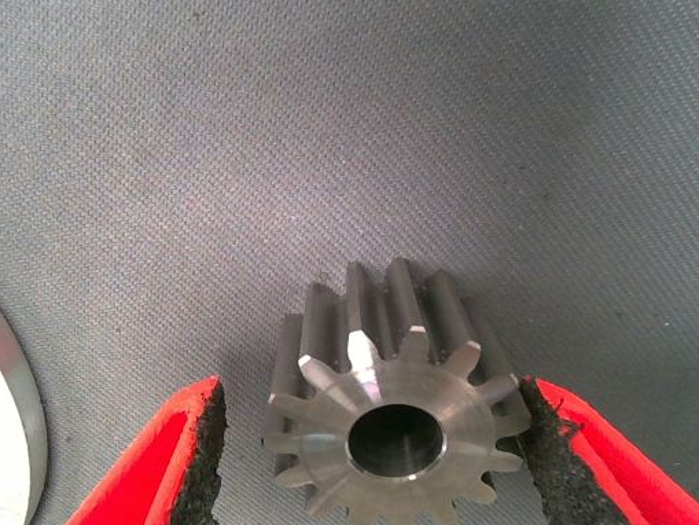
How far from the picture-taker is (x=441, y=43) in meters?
0.081

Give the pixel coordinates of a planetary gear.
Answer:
(393, 406)

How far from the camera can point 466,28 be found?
0.263 ft

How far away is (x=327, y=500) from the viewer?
0.086m

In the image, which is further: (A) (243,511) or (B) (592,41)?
(A) (243,511)

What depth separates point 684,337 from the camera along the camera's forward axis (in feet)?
0.338

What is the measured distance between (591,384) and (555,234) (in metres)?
0.034

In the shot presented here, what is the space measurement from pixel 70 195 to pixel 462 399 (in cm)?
7.2

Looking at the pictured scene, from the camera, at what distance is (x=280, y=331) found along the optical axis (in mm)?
95

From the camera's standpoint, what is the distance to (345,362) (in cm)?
7.9

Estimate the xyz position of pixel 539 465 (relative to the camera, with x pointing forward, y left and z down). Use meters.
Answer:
(0.087, -0.031, 0.033)

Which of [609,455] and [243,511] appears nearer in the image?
[609,455]

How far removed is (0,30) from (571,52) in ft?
0.284

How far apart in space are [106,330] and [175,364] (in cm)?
1.5

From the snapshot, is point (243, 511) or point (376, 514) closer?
point (376, 514)

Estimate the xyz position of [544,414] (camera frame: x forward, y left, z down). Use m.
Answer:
(0.085, -0.031, 0.024)

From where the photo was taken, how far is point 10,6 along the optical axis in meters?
0.076

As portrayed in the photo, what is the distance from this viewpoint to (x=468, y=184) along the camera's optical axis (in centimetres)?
9.0
